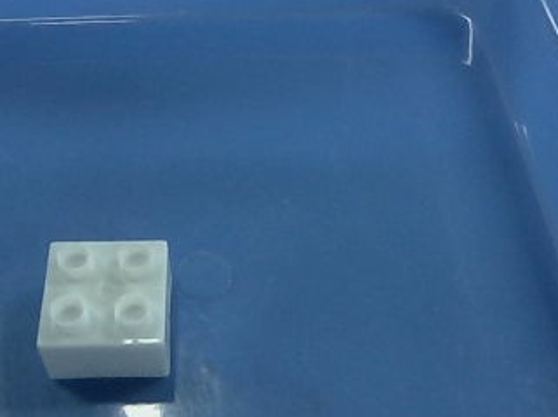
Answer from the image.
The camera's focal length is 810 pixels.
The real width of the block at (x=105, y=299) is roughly 1.3 inches.
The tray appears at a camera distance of 10.9 inches.
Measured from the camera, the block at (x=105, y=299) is 8.3 inches away.
